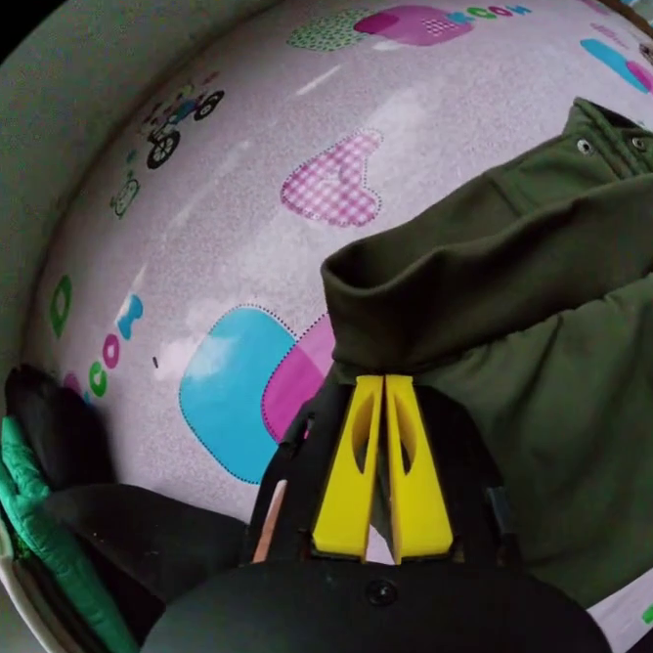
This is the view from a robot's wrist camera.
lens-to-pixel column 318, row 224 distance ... 22.1 centimetres
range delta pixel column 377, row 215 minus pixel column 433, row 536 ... 15.8 centimetres
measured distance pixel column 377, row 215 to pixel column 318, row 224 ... 4.8 centimetres
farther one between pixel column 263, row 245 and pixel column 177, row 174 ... Pixel column 177, row 174
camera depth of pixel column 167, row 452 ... 25.3 centimetres
